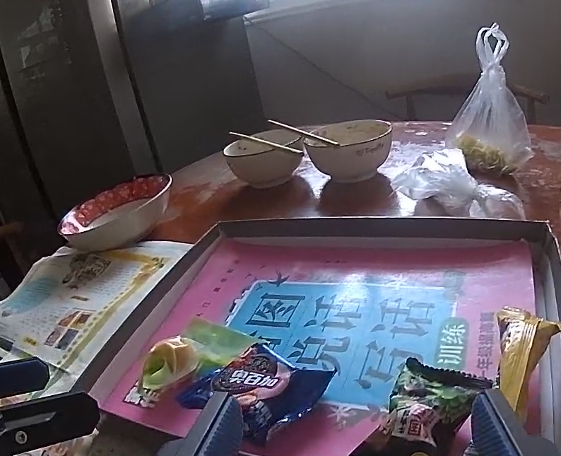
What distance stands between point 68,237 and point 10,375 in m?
0.344

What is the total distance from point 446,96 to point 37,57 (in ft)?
3.876

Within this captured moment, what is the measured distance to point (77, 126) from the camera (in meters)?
1.025

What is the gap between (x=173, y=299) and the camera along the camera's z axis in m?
0.364

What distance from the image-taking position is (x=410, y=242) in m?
0.351

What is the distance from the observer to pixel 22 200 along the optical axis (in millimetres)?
1305

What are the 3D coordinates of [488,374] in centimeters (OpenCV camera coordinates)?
(11.9, 8.3, 21.9)

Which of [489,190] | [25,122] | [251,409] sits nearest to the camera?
[251,409]

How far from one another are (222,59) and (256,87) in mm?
210

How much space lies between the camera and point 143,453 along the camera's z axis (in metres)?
0.246

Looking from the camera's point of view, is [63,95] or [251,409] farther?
[63,95]

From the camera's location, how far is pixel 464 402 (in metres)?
0.186

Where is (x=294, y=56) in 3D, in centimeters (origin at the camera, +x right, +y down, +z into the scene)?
(3.0, -57.8, 138.4)

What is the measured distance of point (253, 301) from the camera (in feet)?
1.145

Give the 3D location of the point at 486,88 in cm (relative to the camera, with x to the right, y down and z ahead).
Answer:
(23.8, -17.5, 46.1)

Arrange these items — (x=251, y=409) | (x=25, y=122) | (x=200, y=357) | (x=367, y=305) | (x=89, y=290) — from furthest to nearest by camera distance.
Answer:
(x=25, y=122)
(x=89, y=290)
(x=367, y=305)
(x=200, y=357)
(x=251, y=409)

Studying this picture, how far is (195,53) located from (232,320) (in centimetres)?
102.6

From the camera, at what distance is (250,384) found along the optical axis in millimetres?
234

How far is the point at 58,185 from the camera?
1184mm

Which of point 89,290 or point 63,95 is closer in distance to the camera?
point 89,290

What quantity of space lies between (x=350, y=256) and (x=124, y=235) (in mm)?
296

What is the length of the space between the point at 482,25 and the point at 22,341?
1.317 metres

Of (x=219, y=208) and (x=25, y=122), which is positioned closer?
(x=219, y=208)
